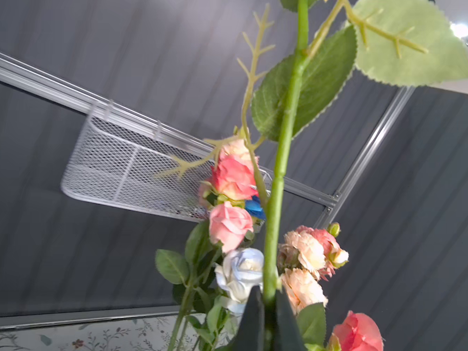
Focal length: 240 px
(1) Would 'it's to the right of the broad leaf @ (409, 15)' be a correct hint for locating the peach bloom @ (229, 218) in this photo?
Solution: no
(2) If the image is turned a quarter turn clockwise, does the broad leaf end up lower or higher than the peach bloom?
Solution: lower
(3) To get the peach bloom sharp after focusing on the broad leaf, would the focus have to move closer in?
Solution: no
